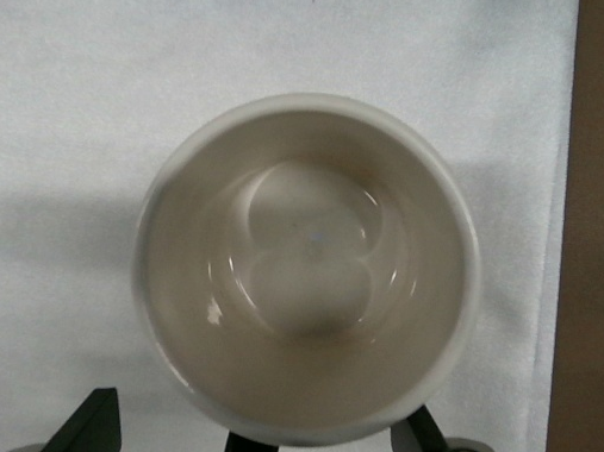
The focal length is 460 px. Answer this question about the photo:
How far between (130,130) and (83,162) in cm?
2.7

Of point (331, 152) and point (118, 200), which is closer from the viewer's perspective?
point (331, 152)

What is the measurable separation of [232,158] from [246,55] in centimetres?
6.8

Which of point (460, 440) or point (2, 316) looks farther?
point (2, 316)

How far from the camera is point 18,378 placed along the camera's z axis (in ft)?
0.697

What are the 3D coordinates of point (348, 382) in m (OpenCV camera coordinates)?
(0.015, 0.052, 0.154)

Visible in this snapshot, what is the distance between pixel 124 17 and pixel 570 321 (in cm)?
24.5

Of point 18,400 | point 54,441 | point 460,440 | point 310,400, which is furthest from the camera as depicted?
point 18,400

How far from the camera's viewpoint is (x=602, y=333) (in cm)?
20.3

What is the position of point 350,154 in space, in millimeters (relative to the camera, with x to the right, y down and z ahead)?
(19, -28, 179)

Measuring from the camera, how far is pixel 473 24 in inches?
7.91

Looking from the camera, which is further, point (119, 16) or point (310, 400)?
point (119, 16)

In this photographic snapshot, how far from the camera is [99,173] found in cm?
21.4

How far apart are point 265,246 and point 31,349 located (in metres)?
0.126

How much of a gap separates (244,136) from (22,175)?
0.415 ft

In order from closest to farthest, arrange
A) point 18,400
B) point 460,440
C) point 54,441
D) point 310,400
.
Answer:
point 54,441, point 310,400, point 460,440, point 18,400

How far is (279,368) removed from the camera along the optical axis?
165 mm

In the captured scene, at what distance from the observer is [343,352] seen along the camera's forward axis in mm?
177

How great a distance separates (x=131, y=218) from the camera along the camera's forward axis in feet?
0.697

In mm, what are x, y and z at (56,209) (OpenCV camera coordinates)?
(-117, -8, 215)

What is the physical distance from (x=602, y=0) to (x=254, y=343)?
8.21 inches

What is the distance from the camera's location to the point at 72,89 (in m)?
0.215

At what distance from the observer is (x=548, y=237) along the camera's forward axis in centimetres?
19.8
